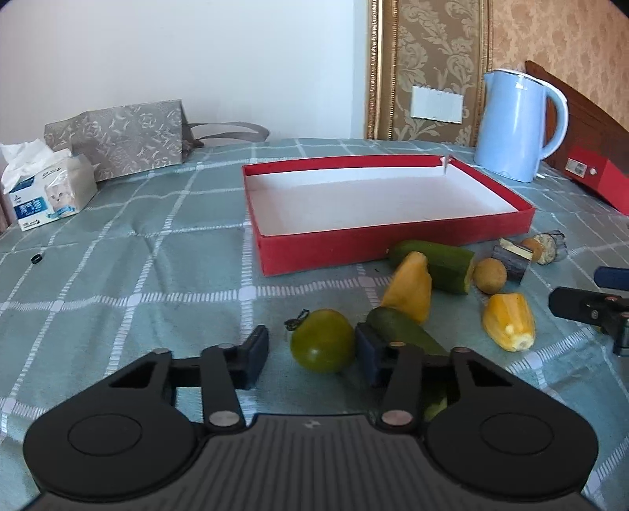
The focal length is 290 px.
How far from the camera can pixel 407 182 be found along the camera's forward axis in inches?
15.20

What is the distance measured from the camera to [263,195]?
34.3cm

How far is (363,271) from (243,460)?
0.20 m

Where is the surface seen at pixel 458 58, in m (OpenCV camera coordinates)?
(0.417, -0.576, 0.610)

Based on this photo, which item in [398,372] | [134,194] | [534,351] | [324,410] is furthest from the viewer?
[134,194]

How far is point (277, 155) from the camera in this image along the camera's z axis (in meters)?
0.50

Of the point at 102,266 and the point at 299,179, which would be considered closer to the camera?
the point at 102,266

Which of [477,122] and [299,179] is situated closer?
[299,179]

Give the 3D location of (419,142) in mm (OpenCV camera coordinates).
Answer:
(262, -288, 640)

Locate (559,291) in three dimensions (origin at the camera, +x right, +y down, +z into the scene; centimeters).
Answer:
(15.5, 1.9, 13.4)

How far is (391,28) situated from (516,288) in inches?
27.12

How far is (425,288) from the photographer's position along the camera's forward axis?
0.580ft

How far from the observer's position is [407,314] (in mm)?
168

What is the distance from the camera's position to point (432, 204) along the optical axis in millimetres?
336

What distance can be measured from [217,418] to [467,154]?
733mm

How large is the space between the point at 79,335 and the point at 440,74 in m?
0.91

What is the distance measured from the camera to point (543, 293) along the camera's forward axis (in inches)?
8.10

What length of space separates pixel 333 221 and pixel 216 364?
222 mm

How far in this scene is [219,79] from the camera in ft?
2.09

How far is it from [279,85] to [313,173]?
18.64 inches

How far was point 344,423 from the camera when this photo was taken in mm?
58

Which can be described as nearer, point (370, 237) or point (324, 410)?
point (324, 410)

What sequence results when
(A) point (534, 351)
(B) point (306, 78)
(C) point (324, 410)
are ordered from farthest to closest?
(B) point (306, 78) > (A) point (534, 351) > (C) point (324, 410)
